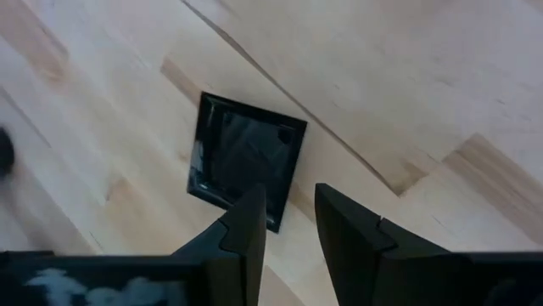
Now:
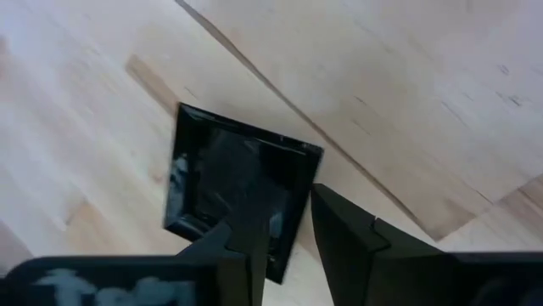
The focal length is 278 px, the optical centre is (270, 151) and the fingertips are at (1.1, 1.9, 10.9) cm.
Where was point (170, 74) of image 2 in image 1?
[195, 73]
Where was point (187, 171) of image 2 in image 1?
[206, 148]
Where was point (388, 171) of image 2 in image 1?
[357, 138]
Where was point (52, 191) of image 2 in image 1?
[96, 173]
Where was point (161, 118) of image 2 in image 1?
[187, 108]
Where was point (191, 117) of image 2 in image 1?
[211, 104]
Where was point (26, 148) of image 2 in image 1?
[78, 138]
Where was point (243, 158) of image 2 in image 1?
[249, 134]
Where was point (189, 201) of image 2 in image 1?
[207, 173]
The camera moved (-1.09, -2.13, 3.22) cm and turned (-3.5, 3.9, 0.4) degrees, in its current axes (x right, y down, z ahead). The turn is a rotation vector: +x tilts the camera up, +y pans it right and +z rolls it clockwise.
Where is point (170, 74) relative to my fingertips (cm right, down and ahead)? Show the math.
Match in image 1: (195, 73)
Lens distortion: small
Without the rotation = (195, 73) rotated by (3.5, -3.9, -0.4) degrees = (172, 53)
Shift in y = 53 − 74 = -21 px
Pixels from centre = 53 − 151 = -98 px
Depth = (focal length × move down − pixels from centre × move ahead) / shift = (278 × (-2.13) − (-98) × 3.22) / (-21) = (-592.14 − (-315.56)) / (-21) = -276.58 / (-21) = 13.2 cm
Right of the camera = (x − centre x) × depth / focal length = (170 − 270) × 13.2 / 278 = -4.7 cm
Down from the camera = (y − centre y) × depth / focal length = (74 − 151) × 13.2 / 278 = -3.7 cm
From the fingertips = (right, down, depth) − fingertips = (-4.7, -3.7, 13.2) − (1.1, 1.9, 10.9) = (-5.8, -5.6, 2.3) cm
Between the fingers? no
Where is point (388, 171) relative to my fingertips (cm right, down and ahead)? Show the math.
Match in image 1: (357, 138)
Lens distortion: small
Without the rotation = (357, 138) rotated by (3.5, -3.9, -0.4) degrees = (337, 121)
Shift in x = 337 − 388 = -51 px
Pixels from centre = 337 − 270 = 67 px
Depth = (focal length × move right − pixels from centre × move ahead) / shift = (278 × (-1.09) − 67 × 3.22) / (-51) = (-303.02 − 215.74) / (-51) = -518.76 / (-51) = 10.2 cm
Right of the camera = (x − centre x) × depth / focal length = (388 − 270) × 10.2 / 278 = 4.3 cm
Down from the camera = (y − centre y) × depth / focal length = (171 − 151) × 10.2 / 278 = 0.7 cm
From the fingertips = (right, down, depth) − fingertips = (4.3, 0.7, 10.2) − (1.1, 1.9, 10.9) = (3.2, -1.2, -0.7) cm
Between the fingers? maybe
